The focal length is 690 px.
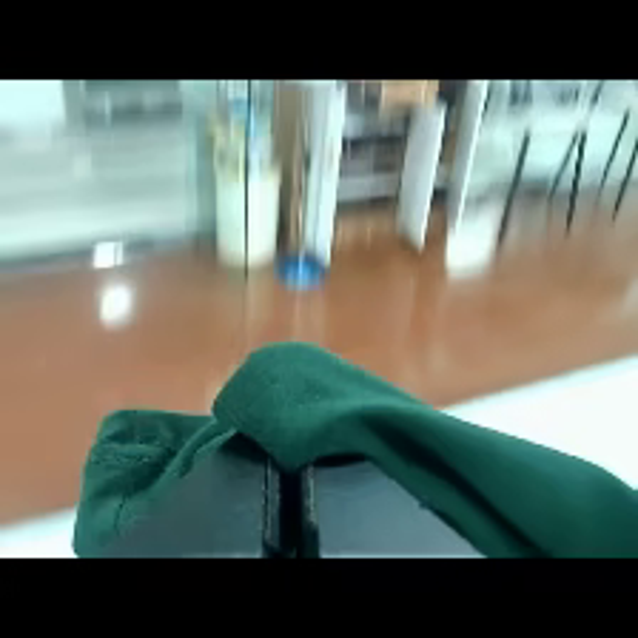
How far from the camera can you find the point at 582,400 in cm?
112.9

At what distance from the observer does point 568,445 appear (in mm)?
1035

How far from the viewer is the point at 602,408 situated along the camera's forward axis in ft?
3.656

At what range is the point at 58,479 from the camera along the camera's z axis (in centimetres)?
91.0

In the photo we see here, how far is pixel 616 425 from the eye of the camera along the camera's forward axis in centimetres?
108.1

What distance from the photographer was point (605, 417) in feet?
3.599

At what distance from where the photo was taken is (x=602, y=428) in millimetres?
1074

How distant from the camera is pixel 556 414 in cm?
109.3

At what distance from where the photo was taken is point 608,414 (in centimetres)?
110.3
